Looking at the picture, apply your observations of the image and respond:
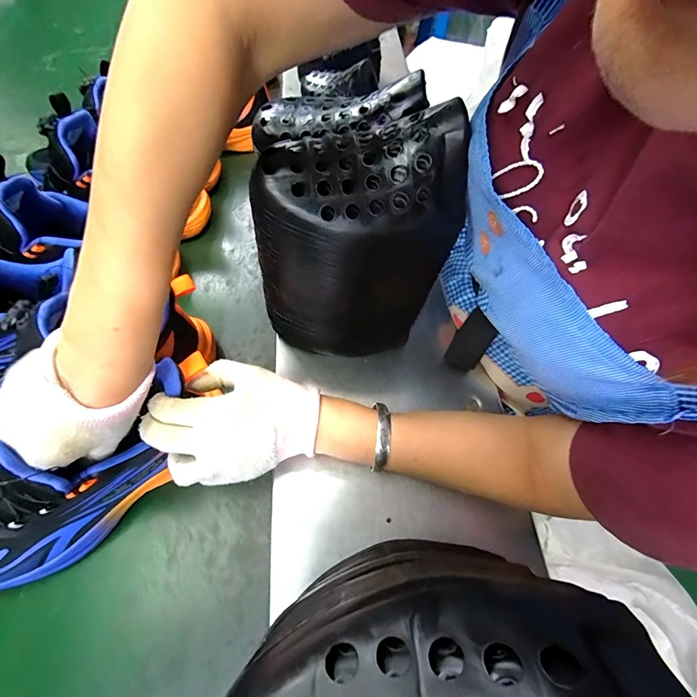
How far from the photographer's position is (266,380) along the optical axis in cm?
30.5

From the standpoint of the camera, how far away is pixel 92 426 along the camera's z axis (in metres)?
0.23

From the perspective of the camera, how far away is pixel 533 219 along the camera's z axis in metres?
0.22

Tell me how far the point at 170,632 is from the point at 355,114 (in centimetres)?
45.7

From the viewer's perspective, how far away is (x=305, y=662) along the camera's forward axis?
4.85 inches

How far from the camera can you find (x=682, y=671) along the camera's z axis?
0.57 meters

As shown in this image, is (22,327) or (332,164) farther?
(22,327)

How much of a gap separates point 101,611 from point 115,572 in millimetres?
29

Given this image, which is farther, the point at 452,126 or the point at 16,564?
the point at 16,564

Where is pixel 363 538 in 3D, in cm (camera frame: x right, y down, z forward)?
(1.4, 16.8, 31.2)

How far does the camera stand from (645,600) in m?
0.59

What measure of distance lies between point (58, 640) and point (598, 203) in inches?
19.65

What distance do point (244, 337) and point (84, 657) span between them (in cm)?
31.6

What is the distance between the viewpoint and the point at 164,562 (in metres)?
0.33

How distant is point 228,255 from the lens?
0.49 metres

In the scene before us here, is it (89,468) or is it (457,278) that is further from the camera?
(457,278)

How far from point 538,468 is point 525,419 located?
0.174ft

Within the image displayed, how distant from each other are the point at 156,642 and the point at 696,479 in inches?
15.83

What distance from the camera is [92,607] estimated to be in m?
0.31

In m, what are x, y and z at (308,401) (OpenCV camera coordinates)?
(-0.034, 0.046, 0.305)

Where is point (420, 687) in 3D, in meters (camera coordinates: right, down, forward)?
(0.023, 0.106, 0.111)

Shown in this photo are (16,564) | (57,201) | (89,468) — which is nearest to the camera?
(89,468)

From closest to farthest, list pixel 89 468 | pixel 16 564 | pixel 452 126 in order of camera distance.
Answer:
pixel 452 126 → pixel 89 468 → pixel 16 564
